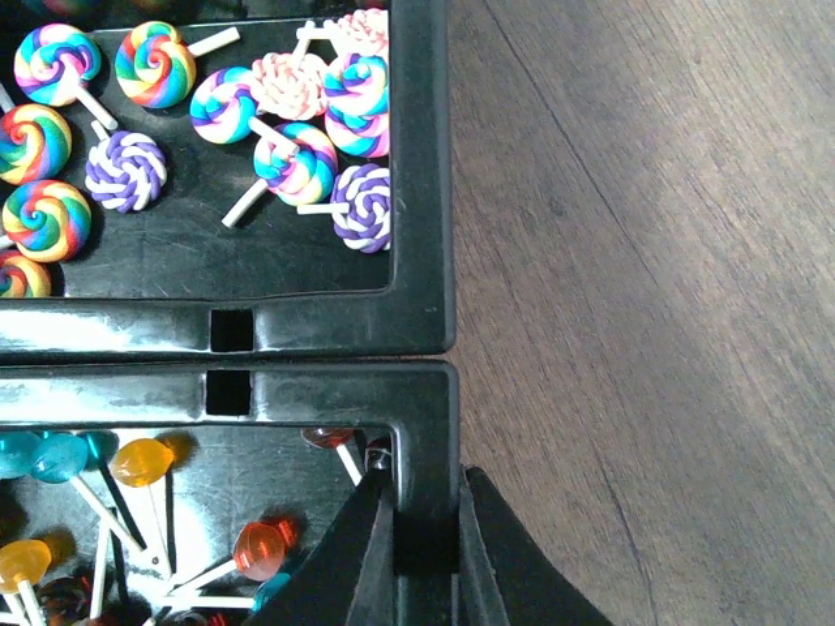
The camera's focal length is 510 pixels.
> Left or right of the claw is the black tray located at (x=166, y=283)?
[1] left [2] right
1
> To aim straight at the black tray located at (x=166, y=283), how far up or down in the gripper frame should the gripper travel in centimetres? A rough figure will do.
1 centimetre up.
